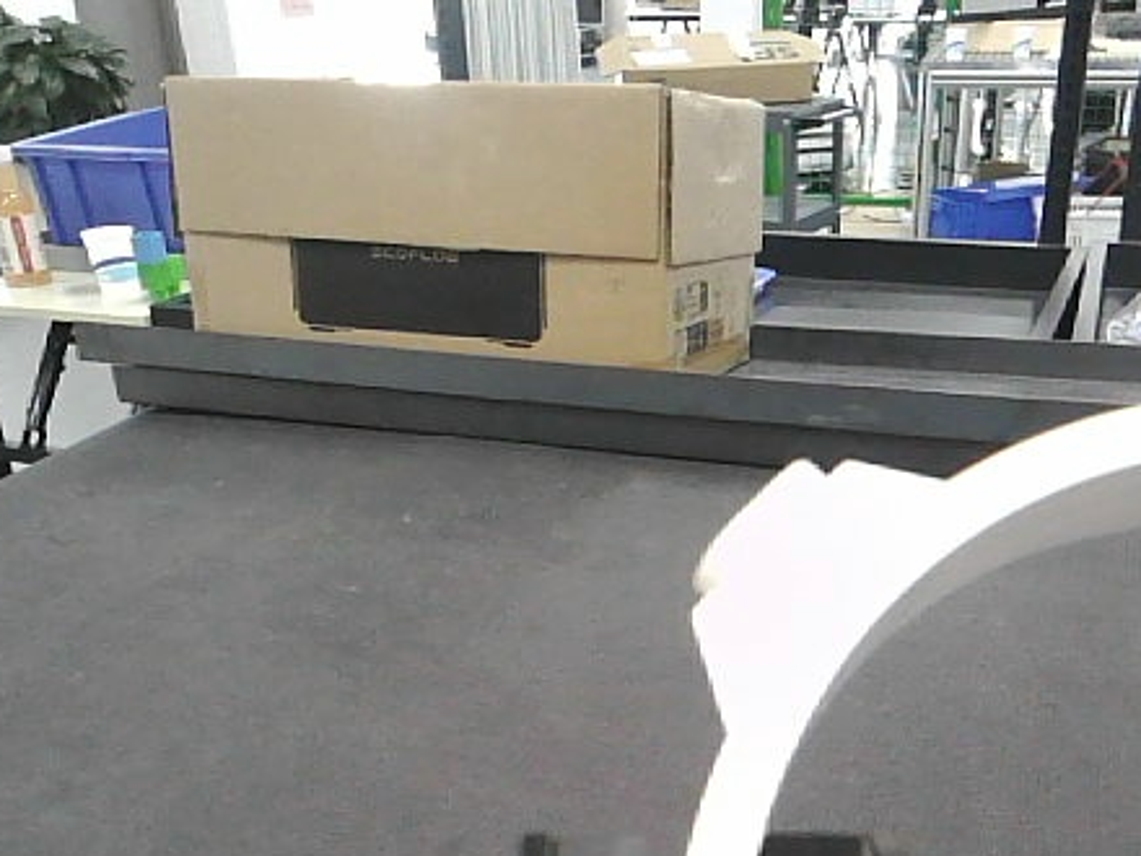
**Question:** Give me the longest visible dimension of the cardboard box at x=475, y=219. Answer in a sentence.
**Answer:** The estimate for the length of the cardboard box at x=475, y=219 is 20.5 in.

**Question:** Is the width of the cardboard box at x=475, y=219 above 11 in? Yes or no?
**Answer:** No.

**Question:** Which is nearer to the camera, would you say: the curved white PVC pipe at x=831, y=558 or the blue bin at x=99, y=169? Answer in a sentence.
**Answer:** Between the curved white PVC pipe at x=831, y=558 and the blue bin at x=99, y=169, the one more in the foreground is the curved white PVC pipe.

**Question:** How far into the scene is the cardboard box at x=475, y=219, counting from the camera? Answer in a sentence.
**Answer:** The cardboard box at x=475, y=219 appears at a camera distance of 42.3 in.

